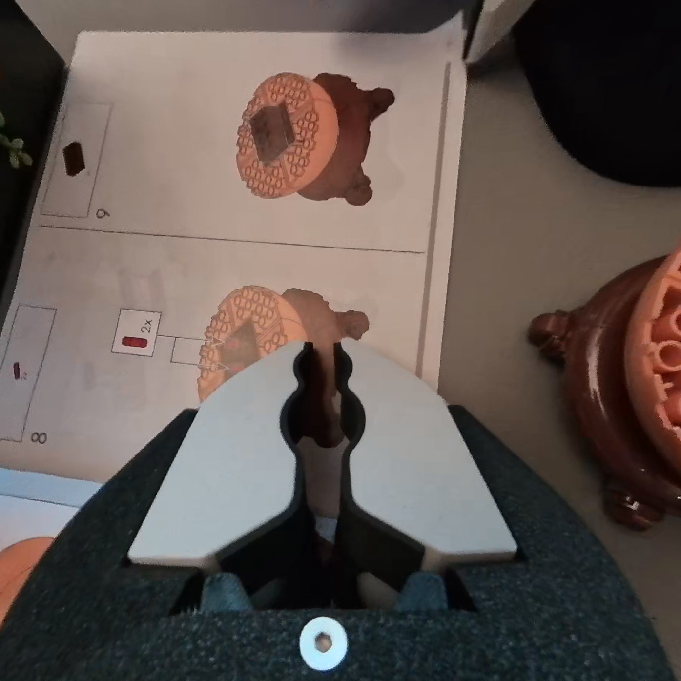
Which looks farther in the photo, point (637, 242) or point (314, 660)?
point (637, 242)

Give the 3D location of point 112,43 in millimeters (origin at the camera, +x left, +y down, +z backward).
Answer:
(105, -134, -187)

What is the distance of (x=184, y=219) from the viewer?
16.5 cm

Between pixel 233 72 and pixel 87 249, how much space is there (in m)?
0.099

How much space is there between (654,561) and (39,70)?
0.298 m

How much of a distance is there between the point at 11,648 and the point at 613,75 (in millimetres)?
215

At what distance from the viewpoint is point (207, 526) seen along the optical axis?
0.213ft

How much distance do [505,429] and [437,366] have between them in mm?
31

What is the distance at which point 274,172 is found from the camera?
16.7 cm

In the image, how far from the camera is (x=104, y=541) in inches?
2.44

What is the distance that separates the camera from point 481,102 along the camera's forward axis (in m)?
0.167

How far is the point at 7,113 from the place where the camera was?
15.9cm

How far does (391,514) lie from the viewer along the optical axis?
2.69 inches

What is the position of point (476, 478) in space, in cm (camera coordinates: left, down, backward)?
(-2.6, 2.8, -7.6)

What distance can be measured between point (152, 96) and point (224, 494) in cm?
18.4

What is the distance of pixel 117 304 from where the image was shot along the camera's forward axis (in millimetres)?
158

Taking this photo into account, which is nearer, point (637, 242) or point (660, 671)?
point (660, 671)

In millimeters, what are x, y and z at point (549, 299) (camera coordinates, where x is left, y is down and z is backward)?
(-75, -14, -147)

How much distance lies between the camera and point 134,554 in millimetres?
60
